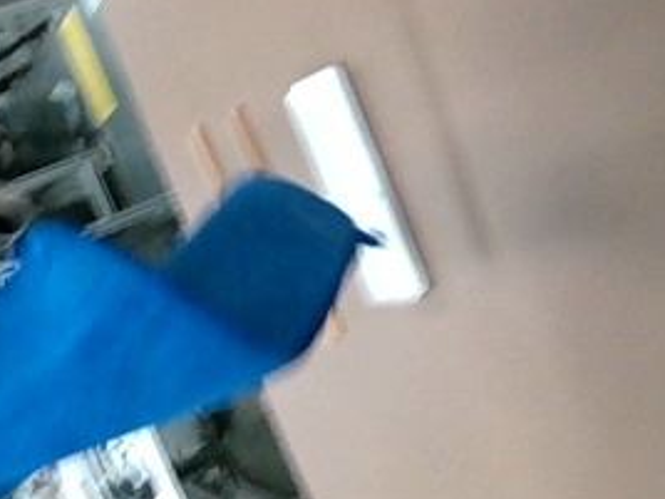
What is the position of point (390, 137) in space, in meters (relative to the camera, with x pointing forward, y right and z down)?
(0.921, 0.056, -0.108)

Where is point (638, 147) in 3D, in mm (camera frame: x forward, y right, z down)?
(654, 210, -70)

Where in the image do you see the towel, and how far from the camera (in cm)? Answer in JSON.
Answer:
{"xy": [120, 363], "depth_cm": 40.9}

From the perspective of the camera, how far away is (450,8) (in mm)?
764

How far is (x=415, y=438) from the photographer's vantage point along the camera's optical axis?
114.3 cm

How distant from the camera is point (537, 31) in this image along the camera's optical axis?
2.272 ft

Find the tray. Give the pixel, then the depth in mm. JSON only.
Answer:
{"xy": [356, 182], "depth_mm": 997}

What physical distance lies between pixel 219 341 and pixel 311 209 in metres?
0.096

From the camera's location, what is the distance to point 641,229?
685 mm

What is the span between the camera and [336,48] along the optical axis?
0.933m

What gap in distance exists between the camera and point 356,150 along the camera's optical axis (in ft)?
3.185

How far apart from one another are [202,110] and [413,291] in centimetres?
45.7

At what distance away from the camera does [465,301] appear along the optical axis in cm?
92.6

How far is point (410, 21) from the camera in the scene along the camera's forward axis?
2.676ft

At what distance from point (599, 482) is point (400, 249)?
291 millimetres

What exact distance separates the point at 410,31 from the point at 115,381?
50.5cm
